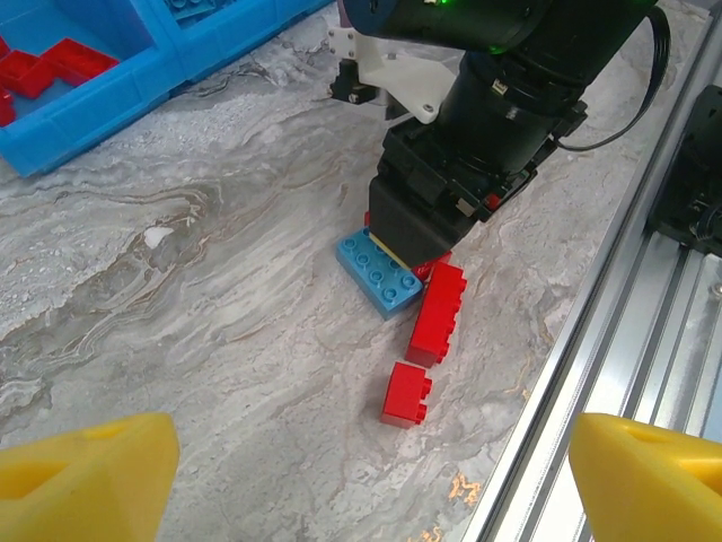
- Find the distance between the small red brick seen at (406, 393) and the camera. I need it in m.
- Its depth is about 0.260 m.
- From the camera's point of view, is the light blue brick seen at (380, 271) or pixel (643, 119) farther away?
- That would be pixel (643, 119).
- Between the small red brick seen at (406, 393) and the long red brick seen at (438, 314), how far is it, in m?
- About 0.055 m.
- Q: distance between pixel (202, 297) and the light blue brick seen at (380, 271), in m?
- Roughly 0.129 m in a straight line.
